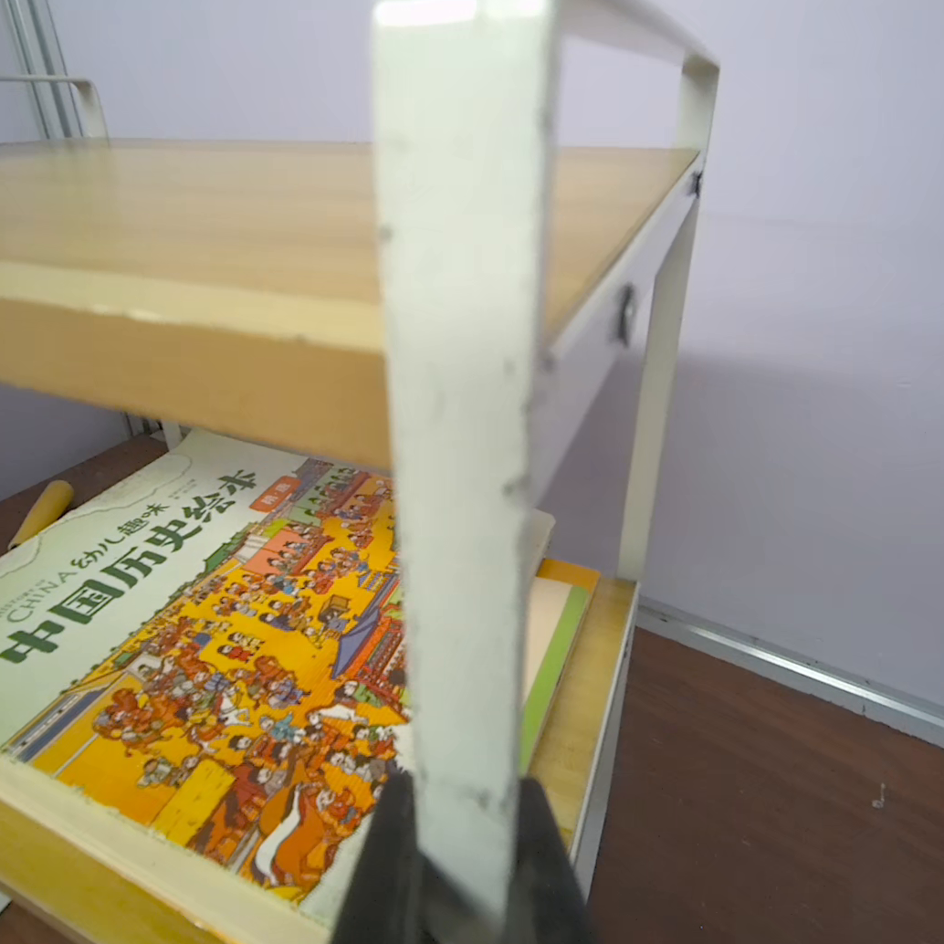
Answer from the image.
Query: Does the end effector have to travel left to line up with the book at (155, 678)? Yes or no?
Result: yes
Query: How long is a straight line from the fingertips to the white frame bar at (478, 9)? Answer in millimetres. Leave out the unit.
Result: 94
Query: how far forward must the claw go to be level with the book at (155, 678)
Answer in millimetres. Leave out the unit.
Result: 110
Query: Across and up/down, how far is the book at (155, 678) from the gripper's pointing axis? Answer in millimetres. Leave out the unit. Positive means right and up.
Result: (-105, -96)
